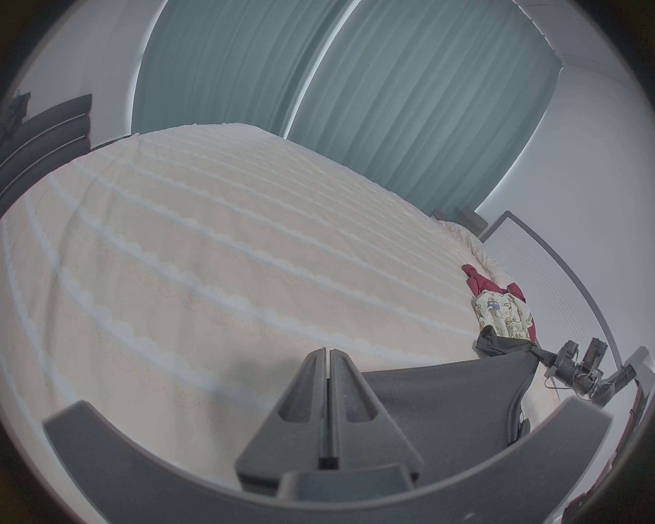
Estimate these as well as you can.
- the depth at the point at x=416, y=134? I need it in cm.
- About 104.0 cm.
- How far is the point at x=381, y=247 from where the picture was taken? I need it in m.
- About 0.398 m.
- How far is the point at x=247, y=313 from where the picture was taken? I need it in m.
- About 0.164 m.
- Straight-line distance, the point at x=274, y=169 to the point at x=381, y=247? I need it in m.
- About 0.361 m.
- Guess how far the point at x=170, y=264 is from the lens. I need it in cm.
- About 15.2 cm.
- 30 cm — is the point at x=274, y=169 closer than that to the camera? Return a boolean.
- False
